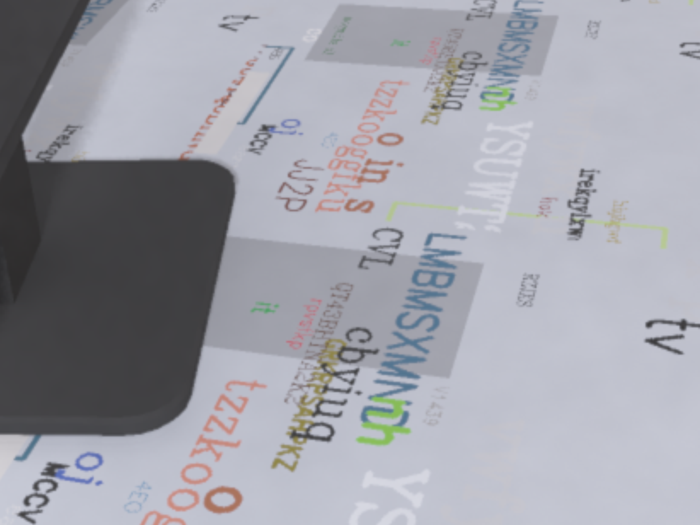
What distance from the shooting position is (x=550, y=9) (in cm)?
91.3

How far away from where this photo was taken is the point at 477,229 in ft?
2.27

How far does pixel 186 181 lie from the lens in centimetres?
72.1

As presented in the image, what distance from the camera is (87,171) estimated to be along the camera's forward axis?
73.4 centimetres

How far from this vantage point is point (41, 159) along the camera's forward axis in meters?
0.77

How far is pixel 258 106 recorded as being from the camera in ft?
2.67

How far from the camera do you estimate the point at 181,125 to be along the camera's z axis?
31.34 inches

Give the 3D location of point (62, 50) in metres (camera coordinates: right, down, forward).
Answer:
(-0.144, -0.106, 0.682)

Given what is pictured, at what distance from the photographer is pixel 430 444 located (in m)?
0.56

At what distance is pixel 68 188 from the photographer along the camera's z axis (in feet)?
2.36

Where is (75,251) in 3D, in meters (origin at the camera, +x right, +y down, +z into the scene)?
(-0.134, -0.005, 0.668)
